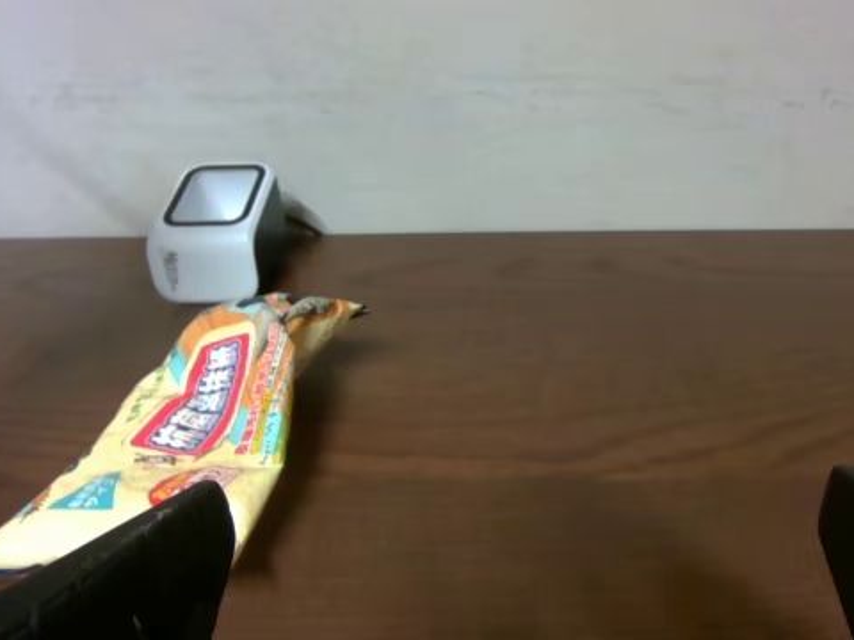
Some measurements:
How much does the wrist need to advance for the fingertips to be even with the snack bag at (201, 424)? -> 184 mm
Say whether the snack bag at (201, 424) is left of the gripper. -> yep
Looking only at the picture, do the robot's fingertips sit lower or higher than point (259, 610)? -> higher
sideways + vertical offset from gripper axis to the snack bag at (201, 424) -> left by 169 mm and down by 109 mm
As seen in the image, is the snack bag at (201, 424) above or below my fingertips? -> above
